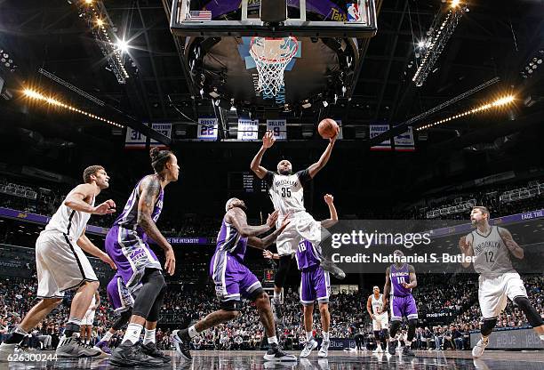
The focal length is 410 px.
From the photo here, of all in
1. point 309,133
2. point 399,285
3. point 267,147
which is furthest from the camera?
point 309,133

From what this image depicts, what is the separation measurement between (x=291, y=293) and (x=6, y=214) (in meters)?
16.5

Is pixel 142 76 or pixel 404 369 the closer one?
pixel 404 369

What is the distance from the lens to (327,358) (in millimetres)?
5672

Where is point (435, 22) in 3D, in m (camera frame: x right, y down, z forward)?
(4.72, -4.70, 11.83)

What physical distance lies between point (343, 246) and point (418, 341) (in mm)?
9304

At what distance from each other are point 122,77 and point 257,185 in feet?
32.2

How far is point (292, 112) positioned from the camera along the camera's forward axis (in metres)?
8.32

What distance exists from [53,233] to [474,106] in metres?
17.6

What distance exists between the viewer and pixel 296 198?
5.89 metres

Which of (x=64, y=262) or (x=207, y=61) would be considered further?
(x=207, y=61)

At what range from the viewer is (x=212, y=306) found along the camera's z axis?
23.7 meters

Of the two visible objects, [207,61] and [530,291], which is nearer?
[207,61]

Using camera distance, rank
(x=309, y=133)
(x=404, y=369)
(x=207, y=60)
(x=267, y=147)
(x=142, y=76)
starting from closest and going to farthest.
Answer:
1. (x=404, y=369)
2. (x=267, y=147)
3. (x=207, y=60)
4. (x=142, y=76)
5. (x=309, y=133)

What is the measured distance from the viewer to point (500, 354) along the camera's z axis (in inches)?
337

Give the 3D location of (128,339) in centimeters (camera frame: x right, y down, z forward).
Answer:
(-114, 123, 325)

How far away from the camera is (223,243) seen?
4699mm

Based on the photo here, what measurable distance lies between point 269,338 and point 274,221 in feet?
4.68

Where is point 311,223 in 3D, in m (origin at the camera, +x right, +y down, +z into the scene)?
(0.57, 0.56, 5.87)

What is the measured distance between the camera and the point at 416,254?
86.7 ft

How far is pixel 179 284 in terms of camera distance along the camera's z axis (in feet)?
89.2

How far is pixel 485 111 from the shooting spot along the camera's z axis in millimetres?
18266

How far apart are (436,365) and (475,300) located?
18.7 meters
